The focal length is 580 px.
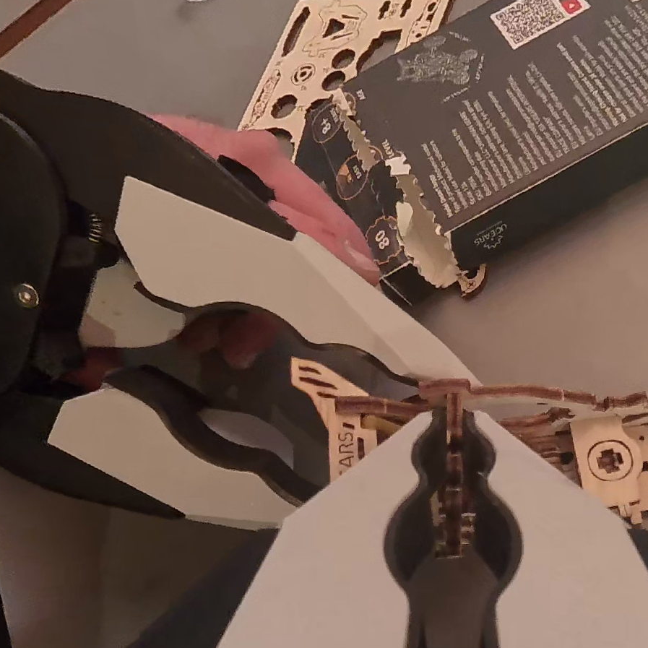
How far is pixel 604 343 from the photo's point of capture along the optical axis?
18.8 centimetres

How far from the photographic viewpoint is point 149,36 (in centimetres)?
42.5

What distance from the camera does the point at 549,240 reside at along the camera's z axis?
0.722ft

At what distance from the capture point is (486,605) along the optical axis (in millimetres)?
161

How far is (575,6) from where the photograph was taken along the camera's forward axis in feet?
0.772

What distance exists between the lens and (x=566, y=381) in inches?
7.36

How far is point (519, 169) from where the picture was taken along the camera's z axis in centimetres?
20.9

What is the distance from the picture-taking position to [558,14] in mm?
237

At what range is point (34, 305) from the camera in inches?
6.67
